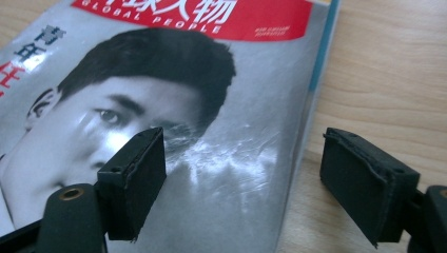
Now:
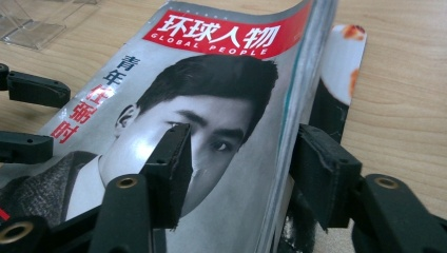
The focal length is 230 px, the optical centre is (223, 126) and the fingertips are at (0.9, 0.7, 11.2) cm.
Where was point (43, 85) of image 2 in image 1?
out of view
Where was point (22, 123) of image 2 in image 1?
out of view
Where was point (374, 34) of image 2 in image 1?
[346, 12]
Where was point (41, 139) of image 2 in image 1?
out of view
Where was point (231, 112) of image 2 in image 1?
[175, 99]
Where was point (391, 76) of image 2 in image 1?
[362, 60]
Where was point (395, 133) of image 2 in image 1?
[364, 127]
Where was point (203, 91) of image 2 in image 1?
[142, 71]
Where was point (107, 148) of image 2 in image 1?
[12, 144]
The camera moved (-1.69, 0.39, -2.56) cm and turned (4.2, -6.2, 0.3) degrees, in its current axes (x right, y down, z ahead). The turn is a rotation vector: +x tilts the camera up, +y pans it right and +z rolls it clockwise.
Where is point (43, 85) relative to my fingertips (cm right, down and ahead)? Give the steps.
In image 1: out of view, so can't triangulate
Estimated depth ≈ 17.6 cm
Right of the camera = (x − centre x) × depth / focal length = (43 − 223) × 17.6 / 230 = -13.8 cm
Down from the camera = (y − centre y) × depth / focal length = (85 − 126) × 17.6 / 230 = -3.1 cm
From the fingertips = (right, down, depth) − fingertips = (-13.8, -3.1, 17.6) − (0.9, 0.7, 11.2) = (-14.7, -3.8, 6.4) cm
Between the fingers? no
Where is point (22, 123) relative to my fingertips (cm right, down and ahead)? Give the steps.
In image 1: out of view, so can't triangulate
Estimated depth ≈ 19.4 cm
Right of the camera ≈ -17.1 cm
Down from the camera ≈ -0.2 cm
From the fingertips = (right, down, depth) − fingertips = (-17.1, -0.2, 19.4) − (0.9, 0.7, 11.2) = (-18.0, -0.9, 8.2) cm
Between the fingers? no
